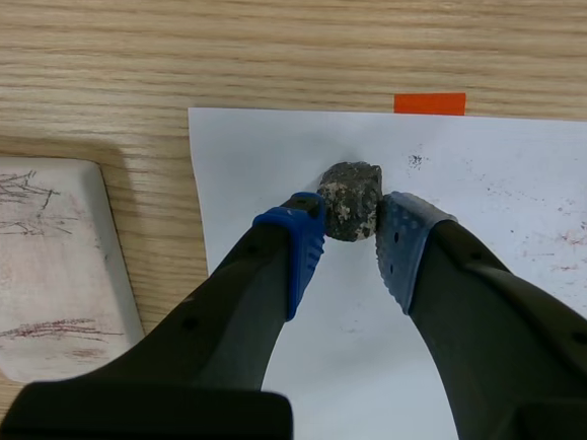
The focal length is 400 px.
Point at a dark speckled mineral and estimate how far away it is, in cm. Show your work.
Position in the image: (351, 186)
Edge pixels: (324, 201), (378, 201)
Apparent size = 378 - 324 = 54 px
True size ≈ 1.9 cm
Depth = focal length * true size / apparent size = 400 * 1.9 / 54 = 14.1 cm
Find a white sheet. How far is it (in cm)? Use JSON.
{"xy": [538, 187], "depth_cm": 12.5}
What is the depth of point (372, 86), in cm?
11.5
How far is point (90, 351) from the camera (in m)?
0.154
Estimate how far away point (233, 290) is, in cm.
9.0
